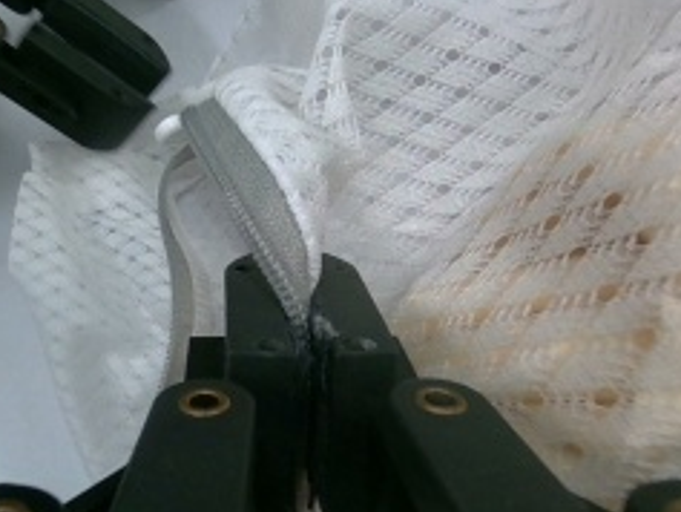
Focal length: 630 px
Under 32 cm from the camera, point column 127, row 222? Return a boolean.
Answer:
True
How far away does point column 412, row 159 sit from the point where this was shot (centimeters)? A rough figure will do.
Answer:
17
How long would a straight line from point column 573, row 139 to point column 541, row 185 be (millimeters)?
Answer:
16
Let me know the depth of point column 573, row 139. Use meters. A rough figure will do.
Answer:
0.17
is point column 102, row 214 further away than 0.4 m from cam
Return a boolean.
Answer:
False
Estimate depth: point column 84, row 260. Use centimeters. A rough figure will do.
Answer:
17
